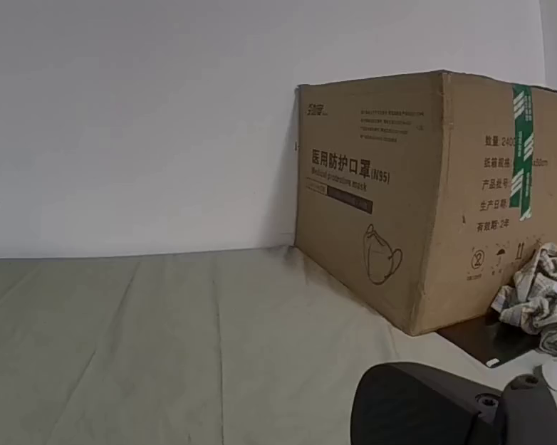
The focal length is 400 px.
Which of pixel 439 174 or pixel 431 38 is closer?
pixel 439 174

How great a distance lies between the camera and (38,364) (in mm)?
558

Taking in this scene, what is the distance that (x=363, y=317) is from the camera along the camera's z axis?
0.860m

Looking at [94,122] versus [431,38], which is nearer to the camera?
[94,122]

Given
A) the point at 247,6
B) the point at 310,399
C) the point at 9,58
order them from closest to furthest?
the point at 310,399, the point at 9,58, the point at 247,6

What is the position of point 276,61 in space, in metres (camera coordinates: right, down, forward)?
(0.011, -0.469, 1.150)

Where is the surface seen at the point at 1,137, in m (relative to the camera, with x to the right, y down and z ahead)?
(-0.746, -0.228, 0.900)

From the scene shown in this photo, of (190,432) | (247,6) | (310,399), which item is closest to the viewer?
(190,432)

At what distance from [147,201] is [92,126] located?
26.7 centimetres

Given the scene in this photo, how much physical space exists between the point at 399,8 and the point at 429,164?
807mm

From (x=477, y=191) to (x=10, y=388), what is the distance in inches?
34.80

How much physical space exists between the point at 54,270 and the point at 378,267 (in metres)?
0.795

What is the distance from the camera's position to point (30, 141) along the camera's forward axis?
937mm

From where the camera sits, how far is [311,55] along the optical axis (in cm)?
118.5

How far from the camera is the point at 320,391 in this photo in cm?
61.4

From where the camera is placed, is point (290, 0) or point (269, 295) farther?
point (290, 0)

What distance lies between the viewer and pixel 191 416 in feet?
1.718

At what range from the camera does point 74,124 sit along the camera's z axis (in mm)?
975

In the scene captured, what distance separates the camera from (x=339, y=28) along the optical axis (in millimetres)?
1195

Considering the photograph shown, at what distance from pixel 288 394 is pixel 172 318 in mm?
304

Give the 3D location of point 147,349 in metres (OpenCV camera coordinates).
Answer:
(-0.217, 0.227, 0.667)

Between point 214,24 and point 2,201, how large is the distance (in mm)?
801

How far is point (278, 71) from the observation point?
116.2 cm
